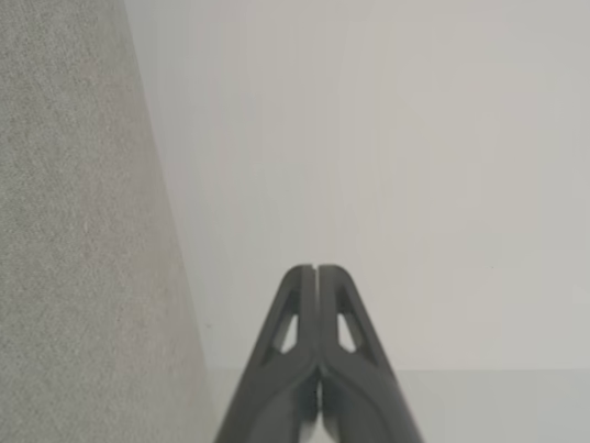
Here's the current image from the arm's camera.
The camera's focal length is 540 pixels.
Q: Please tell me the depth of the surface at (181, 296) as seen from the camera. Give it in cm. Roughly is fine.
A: ~48 cm
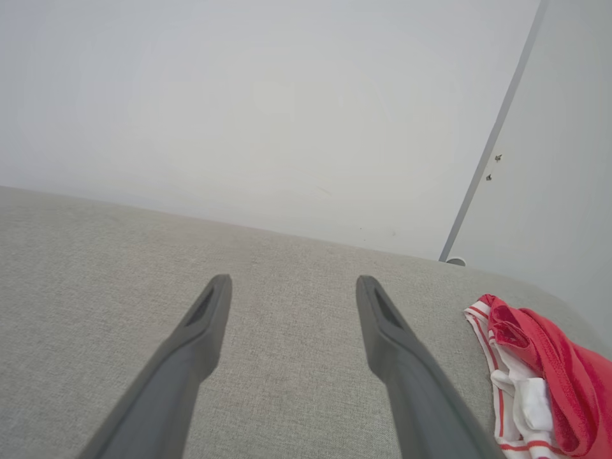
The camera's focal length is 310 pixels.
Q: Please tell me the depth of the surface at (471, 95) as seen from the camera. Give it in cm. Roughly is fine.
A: ~50 cm
